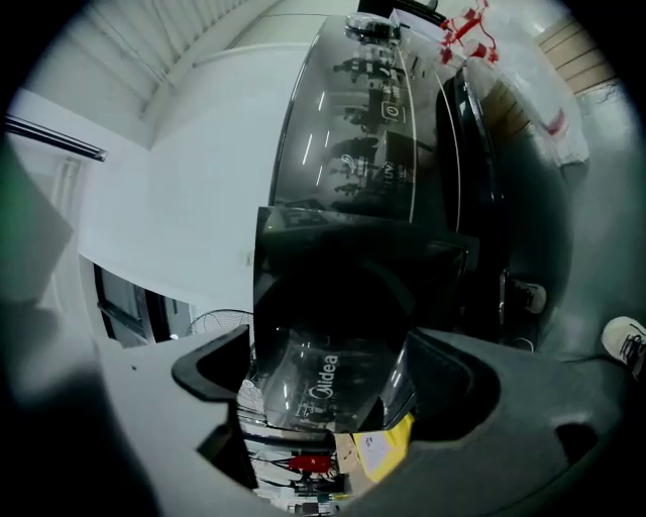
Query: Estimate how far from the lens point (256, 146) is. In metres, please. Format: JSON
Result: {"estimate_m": 0.831}
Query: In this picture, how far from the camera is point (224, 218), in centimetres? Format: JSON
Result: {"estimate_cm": 85.0}
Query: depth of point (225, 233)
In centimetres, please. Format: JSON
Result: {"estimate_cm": 85.9}
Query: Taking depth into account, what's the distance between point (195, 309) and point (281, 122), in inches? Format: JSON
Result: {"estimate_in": 69.5}
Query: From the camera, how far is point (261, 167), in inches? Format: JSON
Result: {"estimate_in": 33.4}
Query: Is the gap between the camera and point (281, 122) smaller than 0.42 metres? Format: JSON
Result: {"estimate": false}
